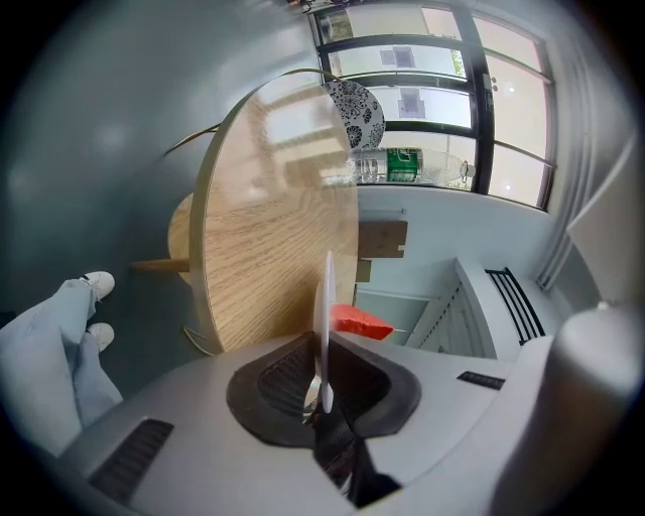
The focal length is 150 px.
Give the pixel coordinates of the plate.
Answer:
(325, 303)

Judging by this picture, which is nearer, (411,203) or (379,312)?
(411,203)

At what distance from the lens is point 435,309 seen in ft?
9.47

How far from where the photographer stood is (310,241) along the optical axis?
15.5 cm

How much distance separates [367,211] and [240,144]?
8.467 ft

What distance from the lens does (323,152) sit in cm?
17.5

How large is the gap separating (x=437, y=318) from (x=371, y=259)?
228.8 centimetres

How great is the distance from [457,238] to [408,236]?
857 mm

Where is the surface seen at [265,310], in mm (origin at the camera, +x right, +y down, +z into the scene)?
(-35, 34, 92)

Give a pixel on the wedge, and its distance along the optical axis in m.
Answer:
(360,321), 0.123 m

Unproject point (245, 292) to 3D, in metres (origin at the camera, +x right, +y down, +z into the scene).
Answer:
(-0.040, 0.019, 0.076)

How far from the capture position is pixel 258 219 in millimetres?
83

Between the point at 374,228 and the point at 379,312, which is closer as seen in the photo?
the point at 374,228

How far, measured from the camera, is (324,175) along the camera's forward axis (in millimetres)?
182

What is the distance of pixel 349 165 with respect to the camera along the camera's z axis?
332 mm

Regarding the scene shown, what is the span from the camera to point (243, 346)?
0.238 feet

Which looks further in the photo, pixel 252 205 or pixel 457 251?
pixel 457 251

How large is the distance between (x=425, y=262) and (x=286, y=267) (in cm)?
306.2

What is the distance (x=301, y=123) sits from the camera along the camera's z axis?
117 millimetres
